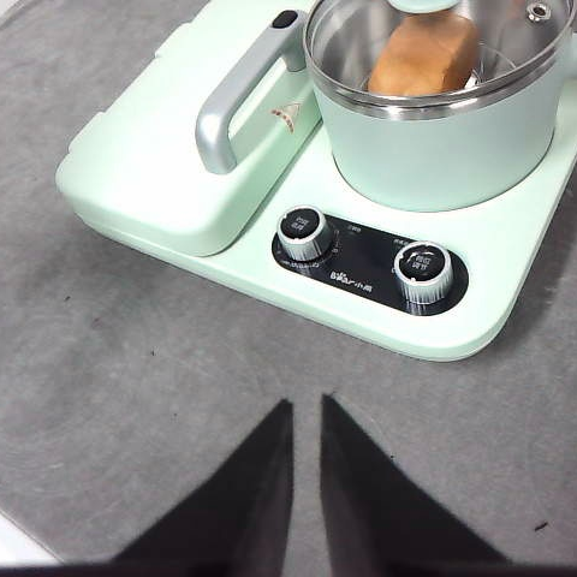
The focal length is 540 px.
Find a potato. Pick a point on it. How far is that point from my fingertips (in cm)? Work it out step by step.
Where the fingertips would meet: at (308, 417), depth ≈ 12.3 cm
Potato: at (423, 57), depth ≈ 31.2 cm
Ahead = object depth − fingertip depth = 31.2 − 12.3 = 18.9 cm
Right of the fingertips ≈ 6.7 cm
Down from the fingertips ≈ -16.1 cm
Straight-line distance = √(ahead² + right² + down²) = √(18.9² + 6.7² + (-16.1)²) = 25.7 cm
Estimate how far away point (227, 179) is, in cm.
37.5
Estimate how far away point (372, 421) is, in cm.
34.9
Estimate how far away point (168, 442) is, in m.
0.376
